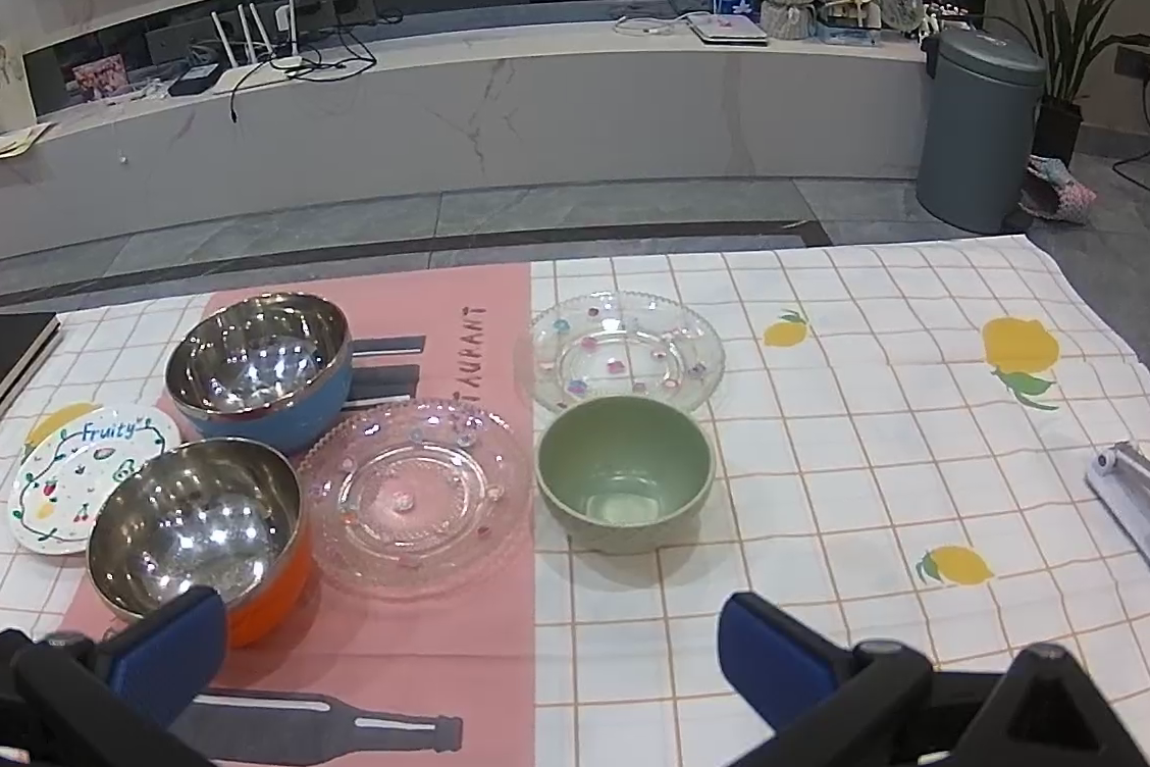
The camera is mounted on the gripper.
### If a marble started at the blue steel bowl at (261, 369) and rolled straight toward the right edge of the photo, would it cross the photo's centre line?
yes

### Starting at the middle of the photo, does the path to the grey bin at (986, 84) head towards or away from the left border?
away from

